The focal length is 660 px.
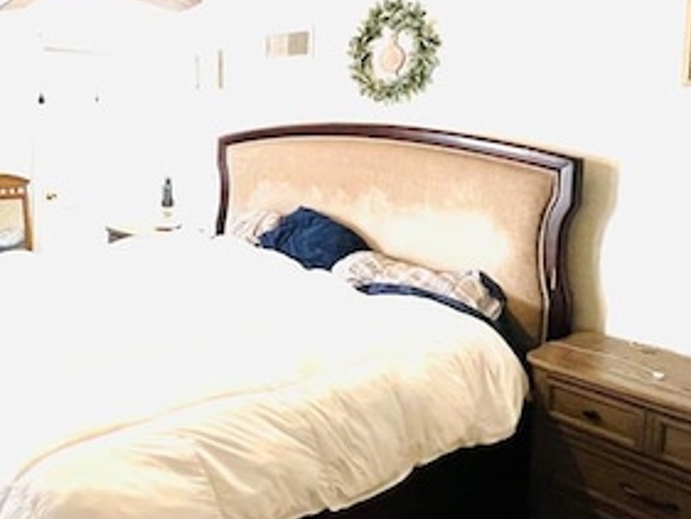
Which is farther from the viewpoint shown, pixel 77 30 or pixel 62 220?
pixel 62 220

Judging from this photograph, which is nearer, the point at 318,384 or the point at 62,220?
the point at 318,384

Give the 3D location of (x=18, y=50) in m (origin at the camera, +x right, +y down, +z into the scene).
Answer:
(-2.46, -1.58, 4.44)

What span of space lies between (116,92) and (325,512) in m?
4.04

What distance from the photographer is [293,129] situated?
3791 mm

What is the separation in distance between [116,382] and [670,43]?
236cm

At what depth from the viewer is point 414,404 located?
224 centimetres

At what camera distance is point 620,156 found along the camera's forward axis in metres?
2.93

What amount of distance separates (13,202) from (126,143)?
1027mm

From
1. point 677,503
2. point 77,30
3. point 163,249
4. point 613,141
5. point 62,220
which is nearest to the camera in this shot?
point 677,503

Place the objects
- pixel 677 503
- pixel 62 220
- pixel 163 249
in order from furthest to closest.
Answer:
pixel 62 220
pixel 163 249
pixel 677 503

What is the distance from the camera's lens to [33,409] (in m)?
1.63

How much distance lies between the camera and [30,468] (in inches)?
56.1

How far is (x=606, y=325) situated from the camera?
306 cm

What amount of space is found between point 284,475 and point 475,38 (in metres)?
2.22

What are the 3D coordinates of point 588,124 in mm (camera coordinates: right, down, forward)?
(931, -572, 2974)

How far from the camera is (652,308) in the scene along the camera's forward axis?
294 centimetres

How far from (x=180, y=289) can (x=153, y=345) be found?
73cm

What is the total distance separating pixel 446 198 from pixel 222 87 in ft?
5.89

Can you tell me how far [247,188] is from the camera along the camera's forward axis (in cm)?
400

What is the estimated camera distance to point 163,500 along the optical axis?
1.51 meters

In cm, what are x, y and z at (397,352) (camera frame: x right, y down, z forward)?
(14, 29, 235)

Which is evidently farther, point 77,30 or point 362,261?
point 77,30
